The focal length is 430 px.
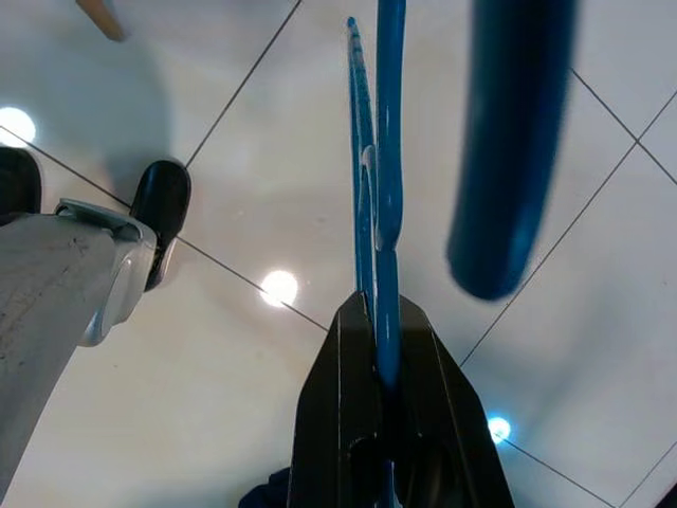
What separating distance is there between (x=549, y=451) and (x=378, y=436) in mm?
965

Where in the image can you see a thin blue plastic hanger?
(378, 159)

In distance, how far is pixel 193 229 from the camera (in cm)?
62.4

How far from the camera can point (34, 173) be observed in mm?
547

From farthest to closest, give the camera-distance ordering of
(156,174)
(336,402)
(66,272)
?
(156,174) → (66,272) → (336,402)

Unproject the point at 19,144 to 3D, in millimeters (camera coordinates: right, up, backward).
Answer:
(-418, 134, -552)

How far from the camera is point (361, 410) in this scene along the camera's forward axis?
2.63 inches

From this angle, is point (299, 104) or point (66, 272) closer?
point (66, 272)

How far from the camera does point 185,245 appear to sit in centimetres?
62.7

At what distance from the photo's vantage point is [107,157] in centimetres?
57.6

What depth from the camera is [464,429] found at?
0.213 ft

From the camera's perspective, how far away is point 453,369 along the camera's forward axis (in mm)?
75

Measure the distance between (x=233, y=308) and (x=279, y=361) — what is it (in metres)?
0.114

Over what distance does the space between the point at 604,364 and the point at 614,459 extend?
8.32 inches

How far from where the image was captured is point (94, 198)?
0.583 meters

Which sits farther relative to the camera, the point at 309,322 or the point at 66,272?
the point at 309,322

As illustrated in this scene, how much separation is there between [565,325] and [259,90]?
67.7cm

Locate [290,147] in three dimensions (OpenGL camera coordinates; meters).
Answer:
(-0.072, 0.143, -0.611)
